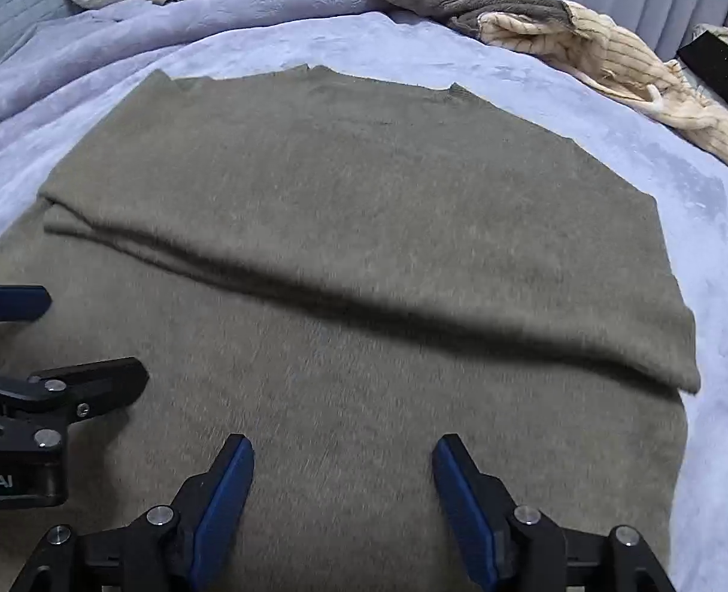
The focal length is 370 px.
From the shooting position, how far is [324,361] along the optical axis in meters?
0.127

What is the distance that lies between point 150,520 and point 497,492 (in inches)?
3.33

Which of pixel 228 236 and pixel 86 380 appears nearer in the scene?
pixel 86 380

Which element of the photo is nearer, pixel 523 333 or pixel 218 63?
pixel 523 333

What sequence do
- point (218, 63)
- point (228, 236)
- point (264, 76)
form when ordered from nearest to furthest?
point (228, 236), point (264, 76), point (218, 63)

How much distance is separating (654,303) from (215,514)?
0.207 metres

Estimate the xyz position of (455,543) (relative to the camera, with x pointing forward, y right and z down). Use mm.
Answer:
(91, 30, 74)

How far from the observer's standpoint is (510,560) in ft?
0.188

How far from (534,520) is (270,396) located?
0.090 meters

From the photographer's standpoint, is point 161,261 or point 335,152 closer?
point 161,261

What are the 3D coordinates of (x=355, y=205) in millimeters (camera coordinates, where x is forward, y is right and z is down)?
(176, -4, -44)

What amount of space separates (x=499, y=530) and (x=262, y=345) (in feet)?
0.327

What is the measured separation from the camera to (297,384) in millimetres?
121

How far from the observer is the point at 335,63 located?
12.31 inches

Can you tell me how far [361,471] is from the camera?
0.341ft

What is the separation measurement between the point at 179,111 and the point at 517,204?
0.862 feet

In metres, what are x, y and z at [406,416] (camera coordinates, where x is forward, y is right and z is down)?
(0.116, 0.014, 0.039)

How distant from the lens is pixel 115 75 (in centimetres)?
34.7

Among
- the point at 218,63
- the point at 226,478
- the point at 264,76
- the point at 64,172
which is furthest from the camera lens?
the point at 218,63

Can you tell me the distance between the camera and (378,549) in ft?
0.293

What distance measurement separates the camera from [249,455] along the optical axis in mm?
101

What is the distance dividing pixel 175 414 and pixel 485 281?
0.131m

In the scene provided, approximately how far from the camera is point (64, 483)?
2.25 inches
